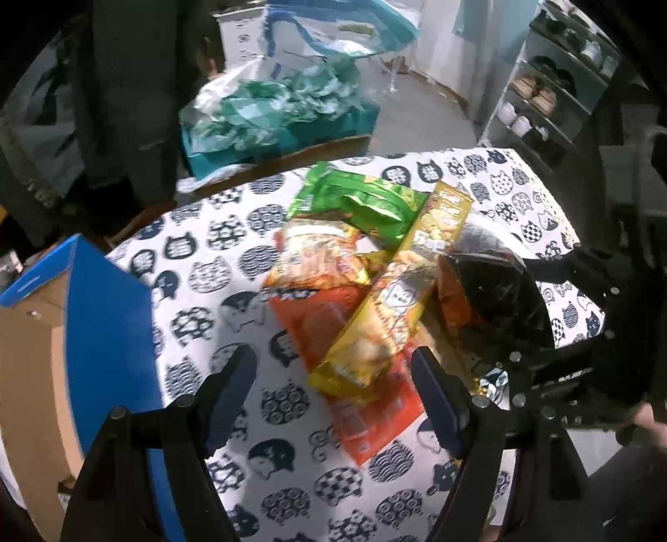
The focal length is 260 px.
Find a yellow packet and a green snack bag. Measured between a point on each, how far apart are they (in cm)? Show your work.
Yellow packet: pixel (380, 326), depth ≈ 16.4 cm
Green snack bag: pixel (376, 206), depth ≈ 21.7 cm
Difference across the image ≈ 9.6 cm
Depth difference = 21.7 - 16.4 = 5.3 cm
Straight-line distance = √(difference across the image² + depth difference²) = √(9.6² + 5.3²) = 11.0 cm
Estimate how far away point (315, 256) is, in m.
0.200
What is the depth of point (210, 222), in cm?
24.5
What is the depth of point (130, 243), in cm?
22.0
